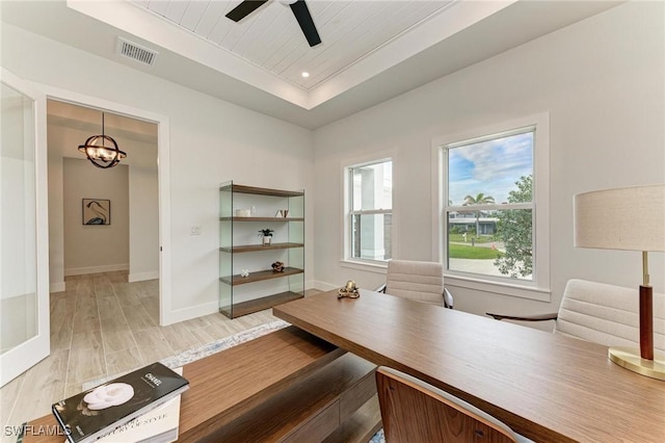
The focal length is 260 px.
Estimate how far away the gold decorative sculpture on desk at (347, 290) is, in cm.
204.7
